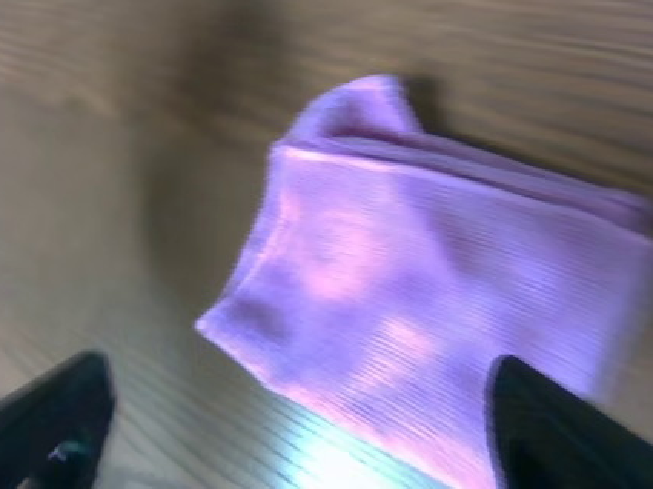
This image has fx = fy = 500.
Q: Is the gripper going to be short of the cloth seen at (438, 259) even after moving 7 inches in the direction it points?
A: No
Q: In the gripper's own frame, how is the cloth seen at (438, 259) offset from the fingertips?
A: Right by 2.2 inches, down by 1.1 inches and forward by 3.9 inches
